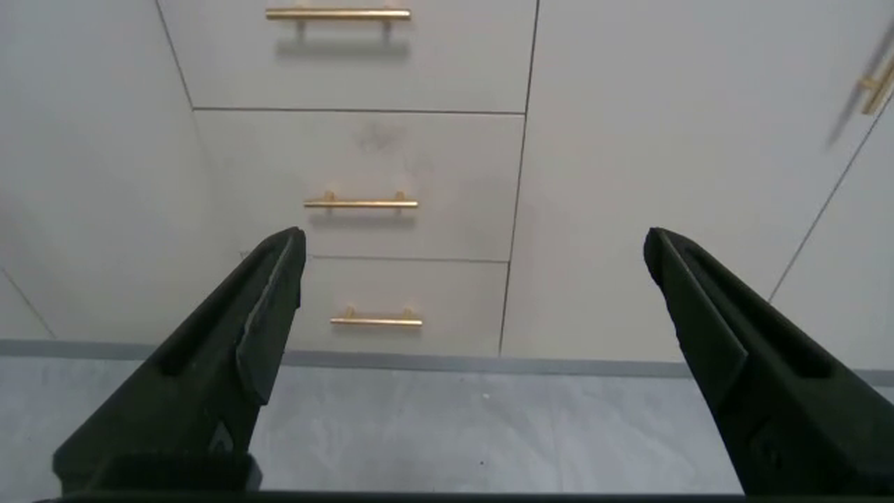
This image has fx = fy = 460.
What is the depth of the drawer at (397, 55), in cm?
48.6
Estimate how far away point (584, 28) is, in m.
0.45
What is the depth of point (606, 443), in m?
0.72
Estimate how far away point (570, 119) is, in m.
0.51
